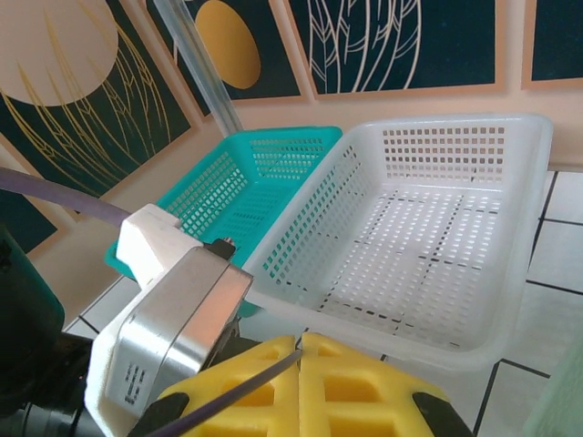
Can you tell me which is farther away, pixel (414,277) or pixel (481,311)?
Answer: pixel (414,277)
At what distance from the camera does pixel (152,394) appear? (Unit: cm) Number only.
Answer: 10.7
For this image, determine the depth of pixel (100,399). (Unit: cm) Number only.
Answer: 12.0
Find the distance between pixel (137,206) and the camera. (Unit: cm) Number only.
Answer: 76.0
How far does pixel (152,394) sit from pixel (414,277)? (Unit: cm) Number only.
Answer: 38.0
Tell me how far into the scene pixel (187,355) sits, measured from the camera. (Unit: cm) Number only.
Answer: 9.8
Can you tell how far pixel (168,159) is from the camera? (Unit: cm) Number only.
Answer: 79.8
Please compute the straight-line distance between pixel (100,399) and pixel (187,355). (Unit: cm) Number only.
Answer: 4.8
